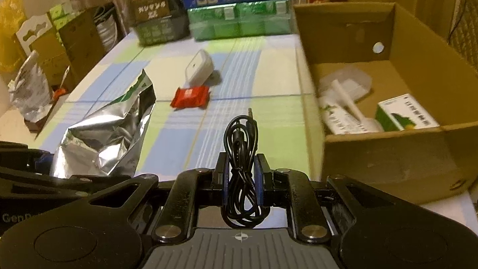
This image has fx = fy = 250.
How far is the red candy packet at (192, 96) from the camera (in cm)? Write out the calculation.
True span ≈ 6.6 cm
Opposite edges: (173, 98), (208, 95)
Span in pixels = √((208 - 173)² + (98 - 95)²) = 35 px
Distance from the camera = focal length · true span / span in pixels = 250 · 6.6 / 35 = 47.1 cm
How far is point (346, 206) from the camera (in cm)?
6.5
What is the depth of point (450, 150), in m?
0.160
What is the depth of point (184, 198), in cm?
7.3
